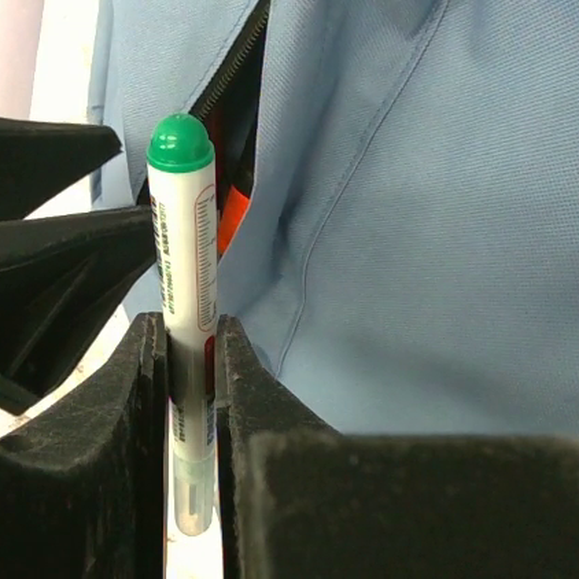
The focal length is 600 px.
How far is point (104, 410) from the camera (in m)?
0.09
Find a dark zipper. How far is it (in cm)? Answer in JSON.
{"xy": [250, 33], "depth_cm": 20.1}
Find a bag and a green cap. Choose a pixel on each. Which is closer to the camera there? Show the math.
Bag: pixel (509, 260), depth ≈ 18.4 cm
Green cap: pixel (181, 152), depth ≈ 9.8 cm
Depths: 9.8 < 18.4
Closer to the camera: green cap
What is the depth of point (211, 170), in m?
0.10
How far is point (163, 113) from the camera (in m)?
0.22
